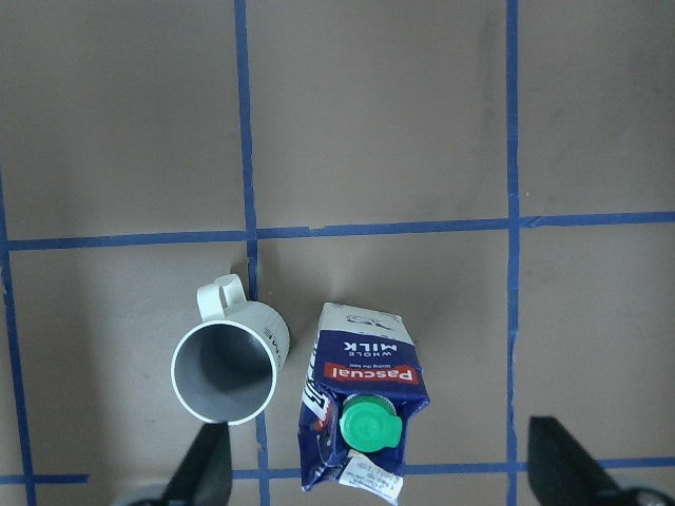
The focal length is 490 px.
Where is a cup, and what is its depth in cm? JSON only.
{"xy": [228, 361], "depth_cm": 47.0}
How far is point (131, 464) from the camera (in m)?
0.490
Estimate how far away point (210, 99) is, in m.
0.451
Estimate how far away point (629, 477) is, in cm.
48.0
